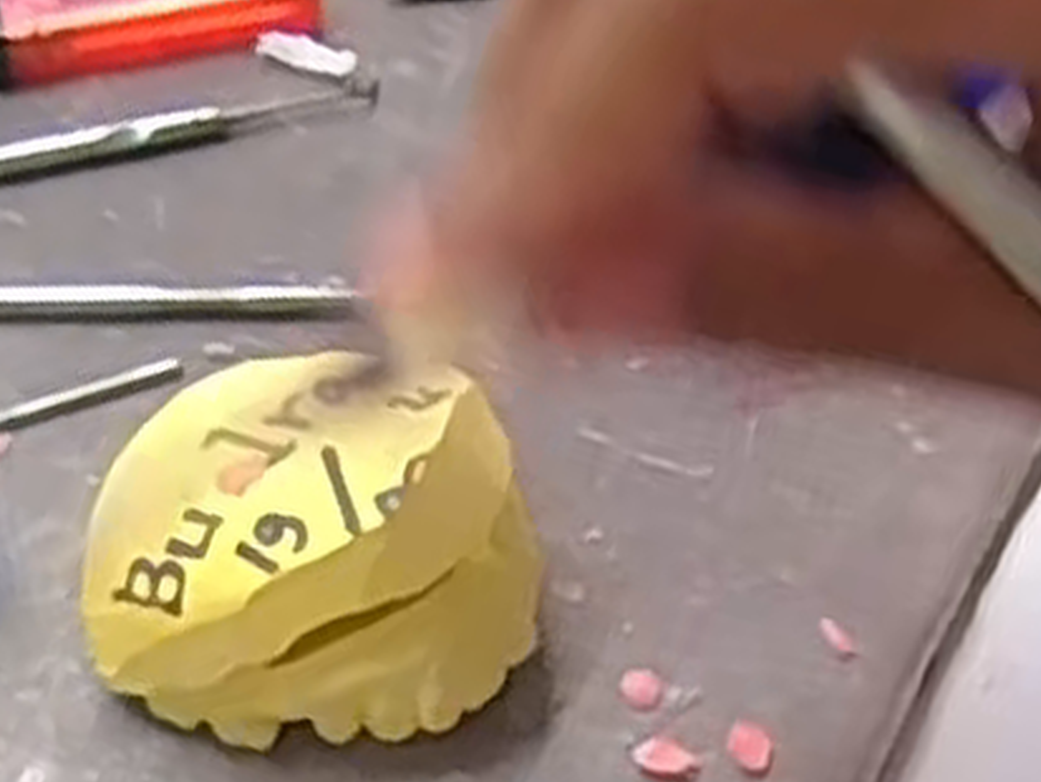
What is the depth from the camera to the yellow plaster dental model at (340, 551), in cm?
26.4
